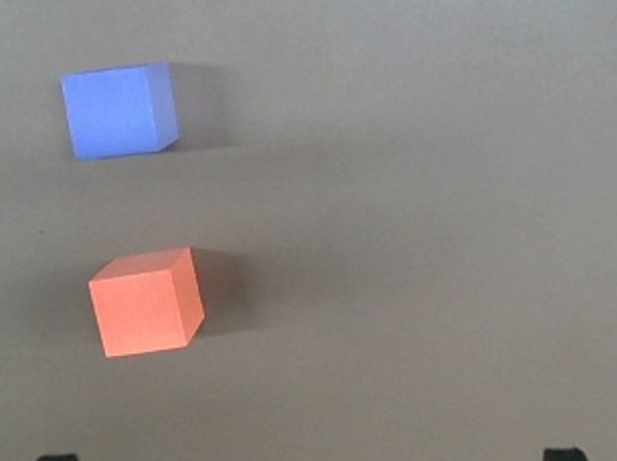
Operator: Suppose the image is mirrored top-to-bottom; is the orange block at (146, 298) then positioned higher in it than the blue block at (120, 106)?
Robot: yes
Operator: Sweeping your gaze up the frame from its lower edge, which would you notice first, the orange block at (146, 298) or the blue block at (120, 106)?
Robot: the orange block
